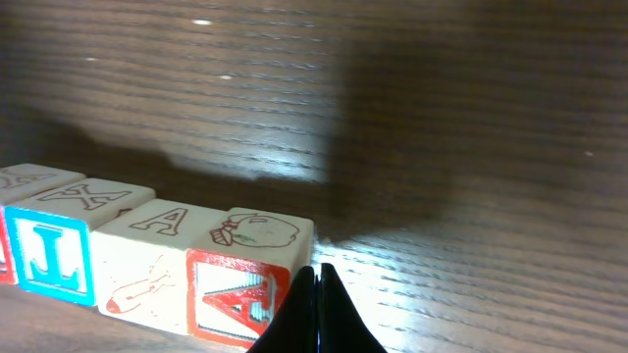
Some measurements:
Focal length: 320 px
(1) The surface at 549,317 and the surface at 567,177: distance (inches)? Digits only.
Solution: 1.8
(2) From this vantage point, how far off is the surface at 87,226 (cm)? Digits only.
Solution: 9.1
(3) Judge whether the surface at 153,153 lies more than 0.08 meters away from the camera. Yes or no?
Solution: yes
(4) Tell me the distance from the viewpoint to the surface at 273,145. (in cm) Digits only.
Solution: 10.3
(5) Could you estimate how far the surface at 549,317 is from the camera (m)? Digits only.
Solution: 0.100
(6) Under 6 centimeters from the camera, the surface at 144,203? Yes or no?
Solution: no
